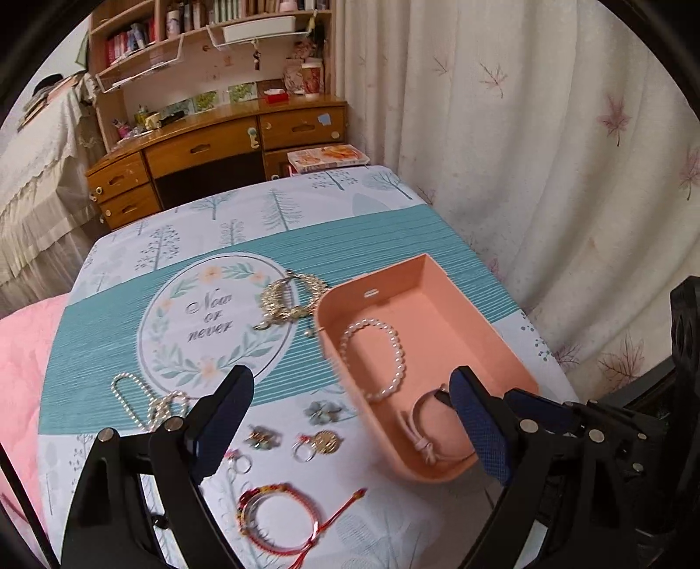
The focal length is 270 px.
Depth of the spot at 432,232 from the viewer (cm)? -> 36.1 cm.
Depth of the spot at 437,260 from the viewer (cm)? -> 32.2 cm.
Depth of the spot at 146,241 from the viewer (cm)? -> 36.0 cm.
